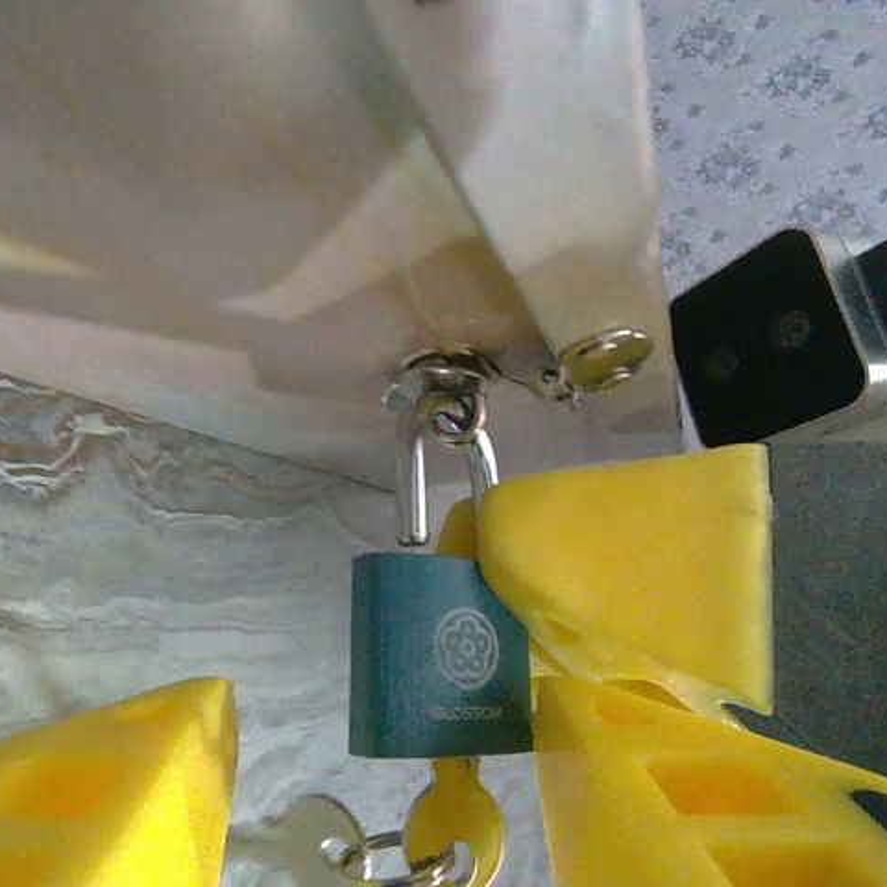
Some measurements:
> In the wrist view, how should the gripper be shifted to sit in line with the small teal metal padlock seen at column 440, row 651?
Right: 0.3in and up: 0.3in.
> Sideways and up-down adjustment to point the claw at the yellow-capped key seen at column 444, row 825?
Right: 0.3in and down: 0.6in.
